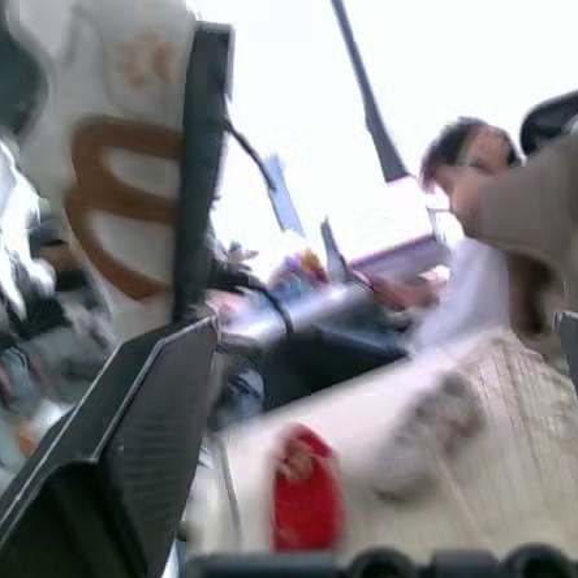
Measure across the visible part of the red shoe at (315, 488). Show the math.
Actual span ≈ 6.6 cm
Edge pixels: (274, 488), (339, 488)
Span in the image = 339 - 274 = 65 px
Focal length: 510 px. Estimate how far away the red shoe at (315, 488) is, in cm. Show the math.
Depth = focal length * actual span / span in the image = 510 * 6.6 / 65 = 51.8 cm
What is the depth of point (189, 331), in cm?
9.0
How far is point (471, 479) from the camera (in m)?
0.486
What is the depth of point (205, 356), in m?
0.097
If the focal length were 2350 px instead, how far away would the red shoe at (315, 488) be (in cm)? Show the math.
Depth = focal length * actual span / span in the image = 2350 * 6.6 / 65 = 238.6 cm
